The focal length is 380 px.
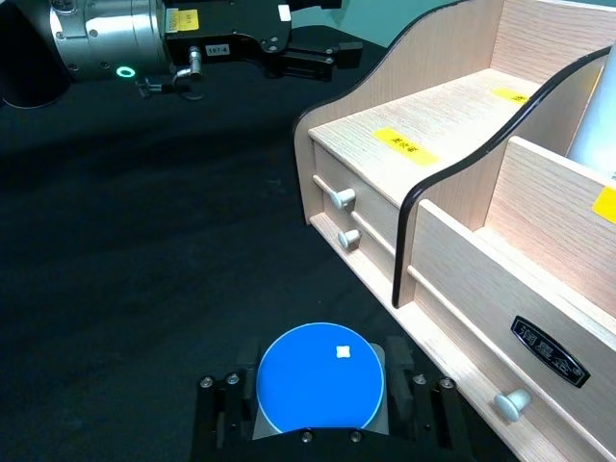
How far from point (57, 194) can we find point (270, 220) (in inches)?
9.33

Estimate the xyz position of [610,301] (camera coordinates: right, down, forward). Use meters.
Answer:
(0.139, 0.032, 0.171)

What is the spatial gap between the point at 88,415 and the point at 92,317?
7.3cm

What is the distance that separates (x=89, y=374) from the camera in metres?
0.233

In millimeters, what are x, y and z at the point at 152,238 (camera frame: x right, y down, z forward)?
(-130, 6, 322)

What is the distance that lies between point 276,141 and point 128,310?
0.240 m

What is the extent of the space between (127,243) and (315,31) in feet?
1.966

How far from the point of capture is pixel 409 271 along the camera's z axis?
21.3 centimetres

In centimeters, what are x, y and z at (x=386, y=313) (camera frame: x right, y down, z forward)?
(5.2, 5.3, 24.5)

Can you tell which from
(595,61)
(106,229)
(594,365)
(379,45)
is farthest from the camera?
(379,45)

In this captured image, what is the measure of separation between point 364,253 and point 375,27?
1.689 ft

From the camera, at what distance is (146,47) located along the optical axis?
27.8 cm

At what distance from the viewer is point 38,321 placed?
0.877 ft

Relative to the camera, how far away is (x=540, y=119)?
0.630ft

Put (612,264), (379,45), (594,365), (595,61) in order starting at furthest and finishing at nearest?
(379,45) > (595,61) > (612,264) > (594,365)

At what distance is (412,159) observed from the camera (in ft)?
0.728

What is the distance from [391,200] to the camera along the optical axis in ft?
0.658

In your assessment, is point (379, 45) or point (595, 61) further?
point (379, 45)

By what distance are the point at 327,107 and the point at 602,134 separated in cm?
15.5

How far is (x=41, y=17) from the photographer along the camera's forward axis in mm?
262

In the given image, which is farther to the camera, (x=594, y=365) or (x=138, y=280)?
(x=138, y=280)

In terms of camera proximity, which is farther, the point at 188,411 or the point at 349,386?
the point at 188,411

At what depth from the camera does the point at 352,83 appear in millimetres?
527
